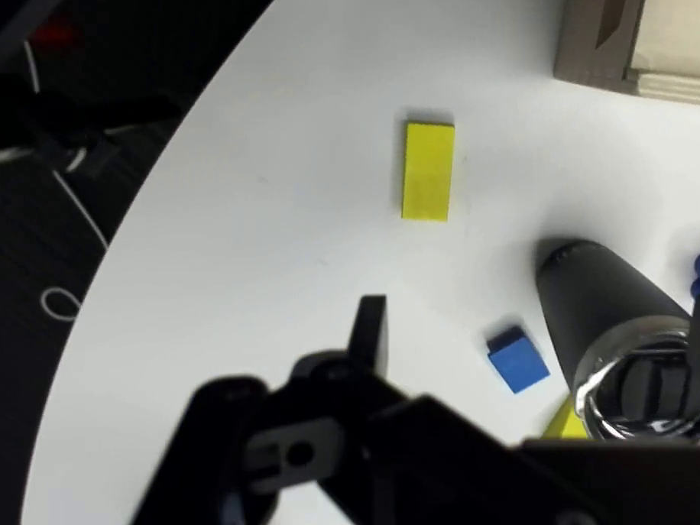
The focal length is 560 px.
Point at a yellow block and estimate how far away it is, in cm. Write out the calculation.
Pixel: (429, 159)
Edges: (424, 219), (430, 124)
Apparent size = √((430 − 424)² + (219 − 124)²) = 95 px
Actual size ≈ 5.8 cm
Distance from the camera = focal length × actual size ÷ apparent size = 560 × 5.8 ÷ 95 = 34.2 cm
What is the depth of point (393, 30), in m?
0.329
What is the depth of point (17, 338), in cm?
123.4
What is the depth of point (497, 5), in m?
0.325
